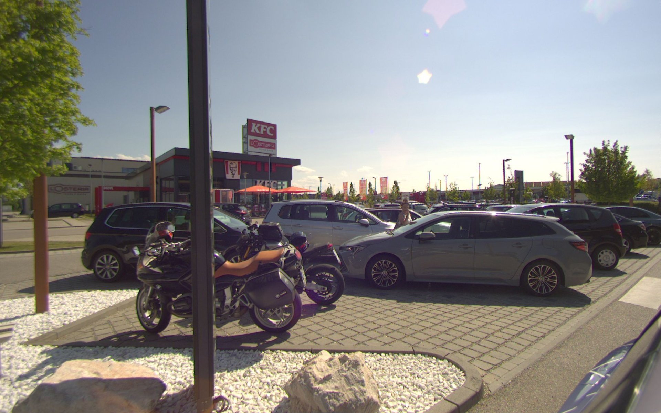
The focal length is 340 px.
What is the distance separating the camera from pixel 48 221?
466 centimetres

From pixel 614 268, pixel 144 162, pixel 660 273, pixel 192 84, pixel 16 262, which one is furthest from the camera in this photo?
pixel 144 162

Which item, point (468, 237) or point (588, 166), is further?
point (588, 166)

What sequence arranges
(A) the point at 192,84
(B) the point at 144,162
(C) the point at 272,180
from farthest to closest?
1. (B) the point at 144,162
2. (C) the point at 272,180
3. (A) the point at 192,84

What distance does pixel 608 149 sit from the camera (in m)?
21.3

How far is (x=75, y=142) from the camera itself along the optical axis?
3397 millimetres

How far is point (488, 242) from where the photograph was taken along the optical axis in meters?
6.03

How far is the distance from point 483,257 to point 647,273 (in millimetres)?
4909

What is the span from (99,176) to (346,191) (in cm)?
4766

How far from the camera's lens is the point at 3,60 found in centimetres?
250

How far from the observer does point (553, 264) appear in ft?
19.2

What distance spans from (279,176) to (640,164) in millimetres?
32726

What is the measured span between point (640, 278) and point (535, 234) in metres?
3.36

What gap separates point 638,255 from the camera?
33.8 ft

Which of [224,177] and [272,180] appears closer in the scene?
[224,177]

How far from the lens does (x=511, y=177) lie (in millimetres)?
43839

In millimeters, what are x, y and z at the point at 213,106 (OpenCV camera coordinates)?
(-864, -706, 2615)

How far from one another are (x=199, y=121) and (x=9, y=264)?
34.1 ft

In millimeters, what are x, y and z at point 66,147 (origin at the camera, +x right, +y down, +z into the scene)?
(-2574, -524, 3396)

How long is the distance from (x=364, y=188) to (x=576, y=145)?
48524mm

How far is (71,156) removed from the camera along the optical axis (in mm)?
3281

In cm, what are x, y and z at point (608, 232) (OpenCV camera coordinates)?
(683, 69, 826)
